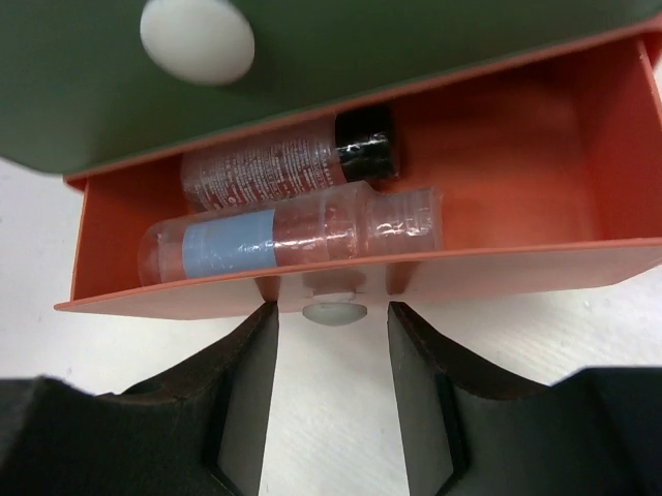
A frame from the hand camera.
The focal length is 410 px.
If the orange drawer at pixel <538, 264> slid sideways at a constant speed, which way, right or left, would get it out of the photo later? Left
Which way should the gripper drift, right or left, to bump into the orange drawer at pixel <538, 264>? Right
